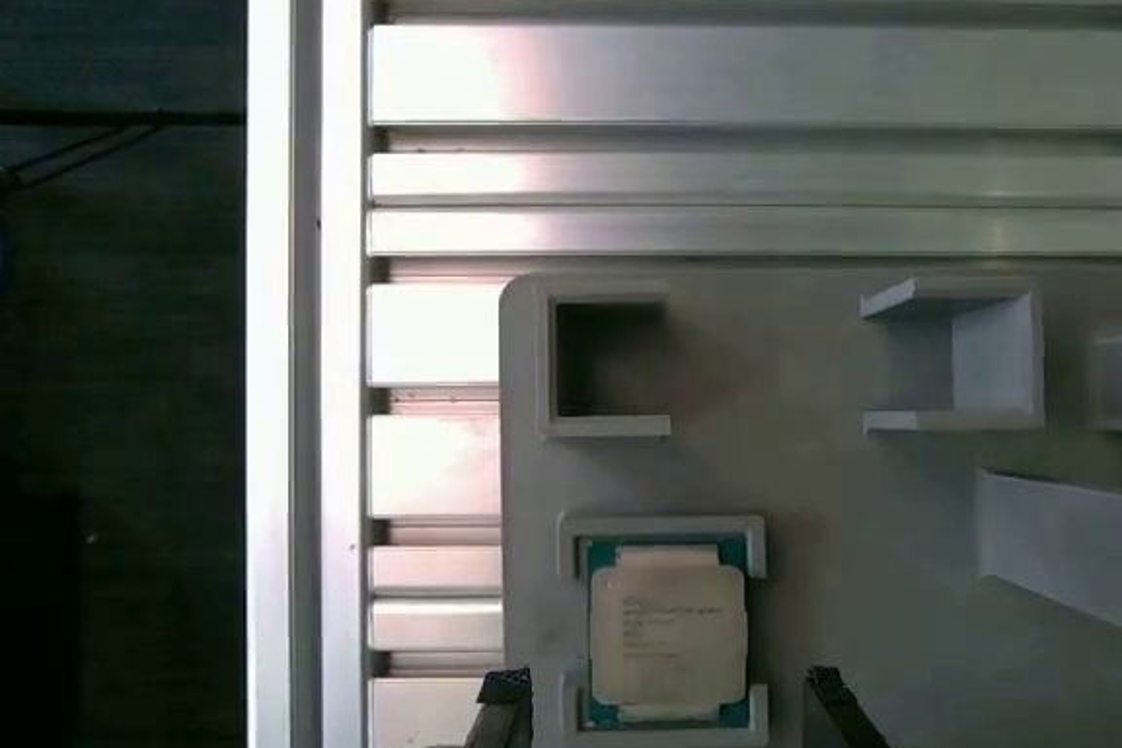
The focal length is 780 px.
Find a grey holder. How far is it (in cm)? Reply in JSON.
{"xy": [963, 334], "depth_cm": 22.3}
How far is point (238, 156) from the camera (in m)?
1.09
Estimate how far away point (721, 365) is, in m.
0.23
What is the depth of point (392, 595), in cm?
23.6
